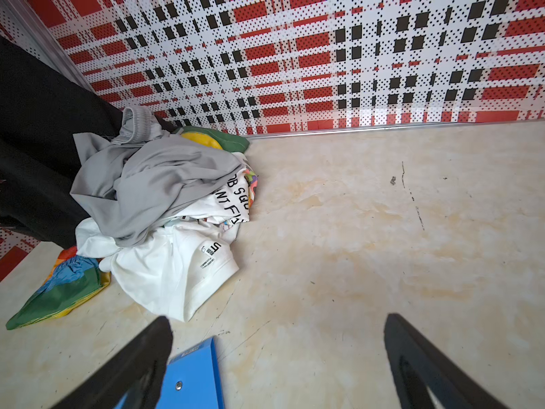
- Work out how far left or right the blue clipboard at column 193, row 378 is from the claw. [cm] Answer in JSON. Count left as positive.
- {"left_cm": 9.5}
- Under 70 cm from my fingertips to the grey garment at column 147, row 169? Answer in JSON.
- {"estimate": true}
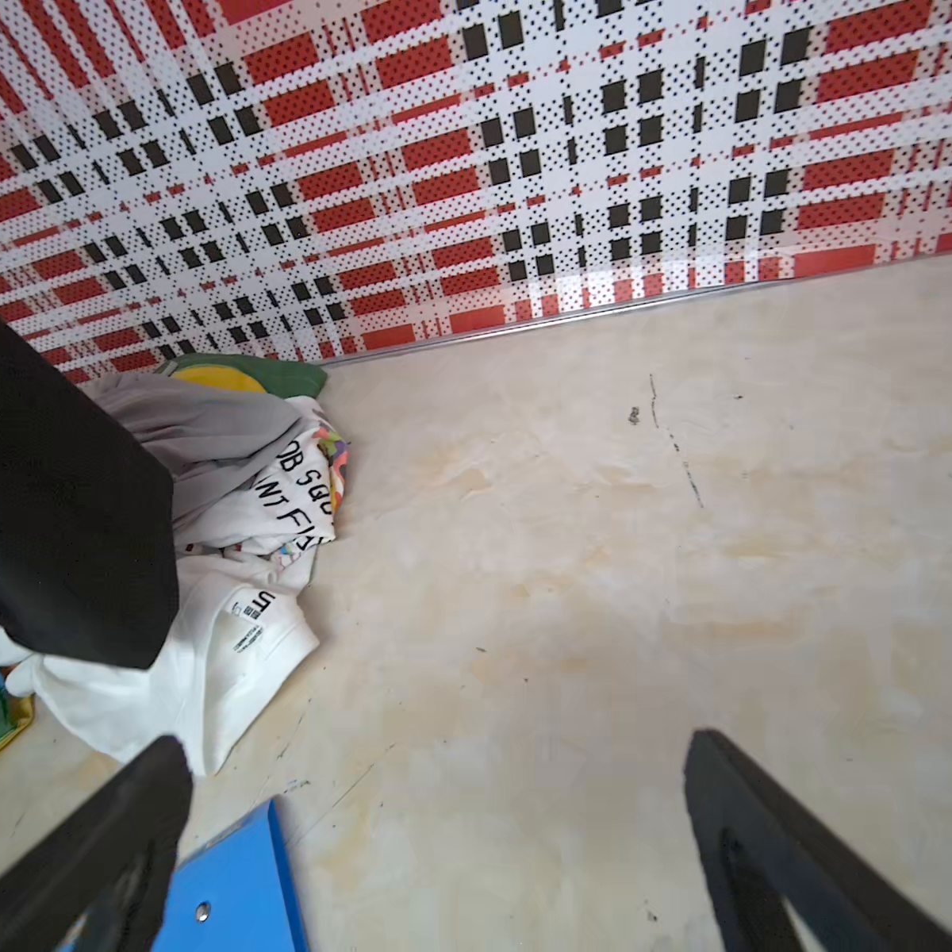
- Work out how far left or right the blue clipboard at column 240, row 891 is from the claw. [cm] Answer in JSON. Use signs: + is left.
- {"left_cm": 10.0}
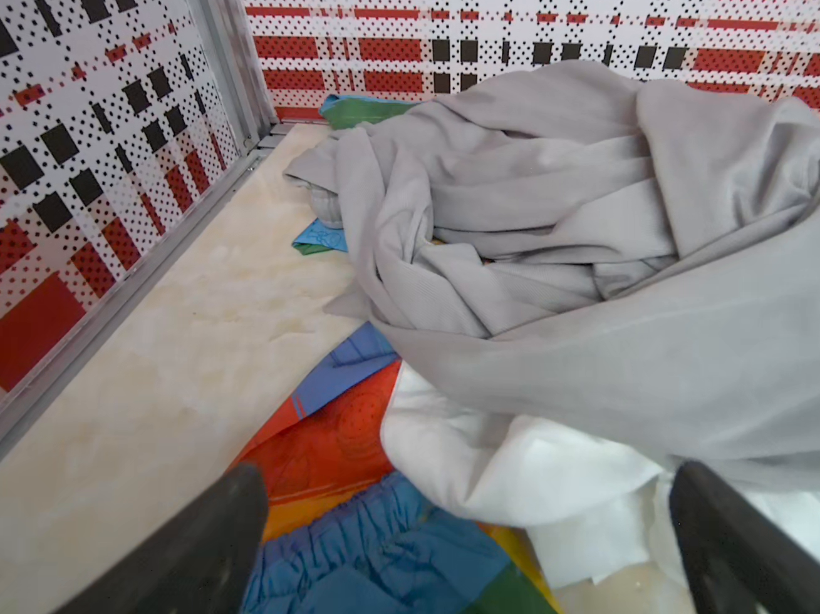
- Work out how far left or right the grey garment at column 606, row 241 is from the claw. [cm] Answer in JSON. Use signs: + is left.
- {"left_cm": -6.0}
